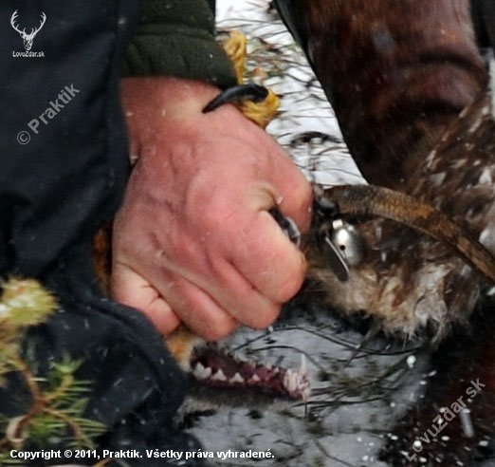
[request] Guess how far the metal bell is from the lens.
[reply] 65.1 centimetres
